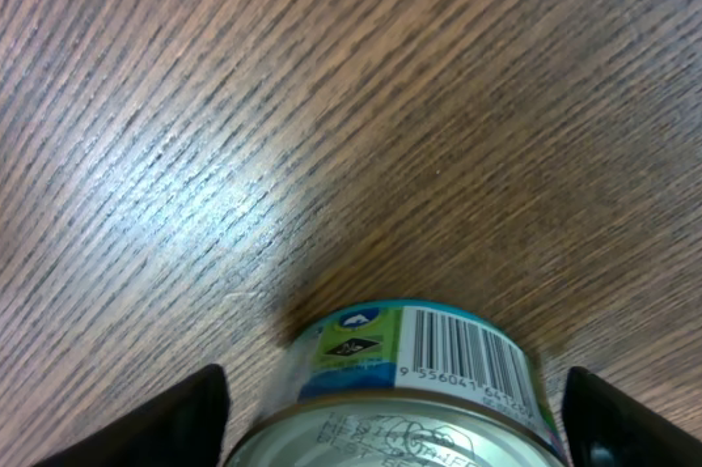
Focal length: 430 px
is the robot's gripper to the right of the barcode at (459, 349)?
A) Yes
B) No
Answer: B
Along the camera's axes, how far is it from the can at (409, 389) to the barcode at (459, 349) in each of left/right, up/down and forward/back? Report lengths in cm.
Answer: 1.1 centimeters to the right, 0.4 centimeters up and 1.1 centimeters forward
